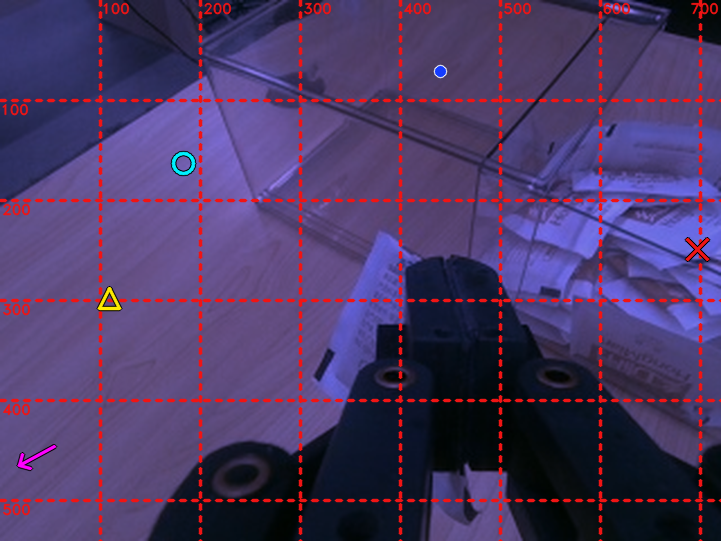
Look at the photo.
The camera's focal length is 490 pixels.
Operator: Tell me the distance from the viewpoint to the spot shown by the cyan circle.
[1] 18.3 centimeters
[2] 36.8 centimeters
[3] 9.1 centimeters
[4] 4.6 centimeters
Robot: 2
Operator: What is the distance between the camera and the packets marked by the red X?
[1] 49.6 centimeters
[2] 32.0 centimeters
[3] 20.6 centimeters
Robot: 3
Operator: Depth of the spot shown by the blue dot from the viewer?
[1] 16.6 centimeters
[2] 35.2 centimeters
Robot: 2
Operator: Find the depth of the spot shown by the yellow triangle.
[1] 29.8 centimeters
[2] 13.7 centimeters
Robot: 1
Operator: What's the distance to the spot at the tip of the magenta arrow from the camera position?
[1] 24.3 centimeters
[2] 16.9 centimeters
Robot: 1
